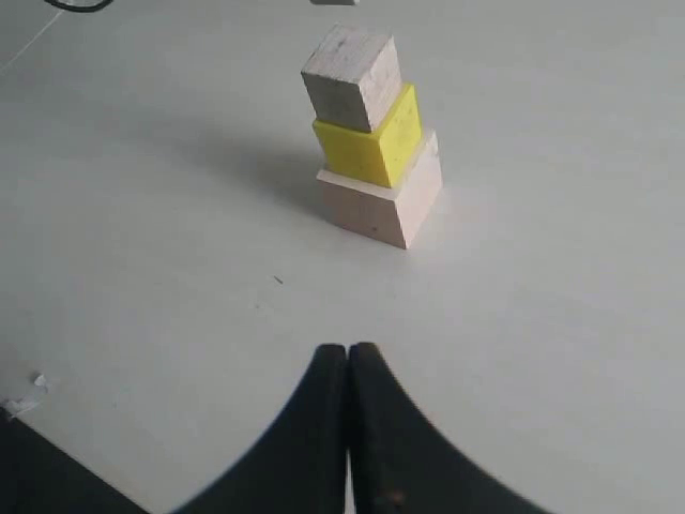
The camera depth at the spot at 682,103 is 20 inches.
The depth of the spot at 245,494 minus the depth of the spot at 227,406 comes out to -15 inches.
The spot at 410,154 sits 17 inches from the camera.
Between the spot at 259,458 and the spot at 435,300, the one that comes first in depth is the spot at 259,458.
